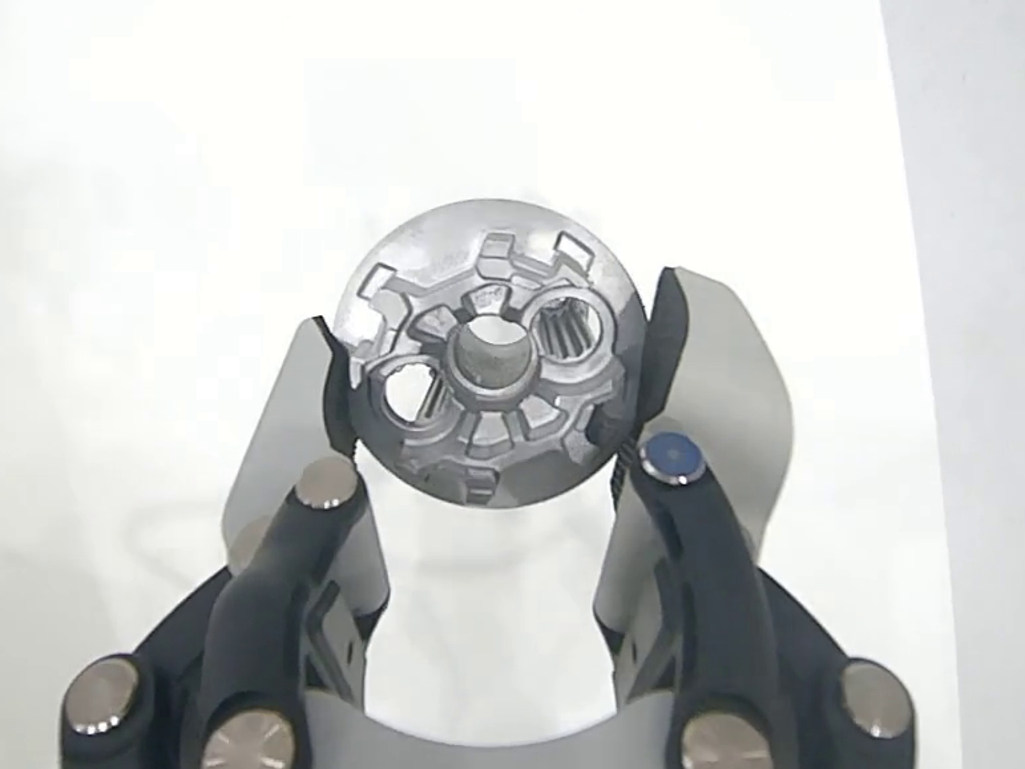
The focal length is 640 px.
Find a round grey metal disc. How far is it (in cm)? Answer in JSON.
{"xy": [492, 329], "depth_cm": 10.9}
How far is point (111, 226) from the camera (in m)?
0.206
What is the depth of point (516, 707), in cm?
22.6
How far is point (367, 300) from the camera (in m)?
0.106
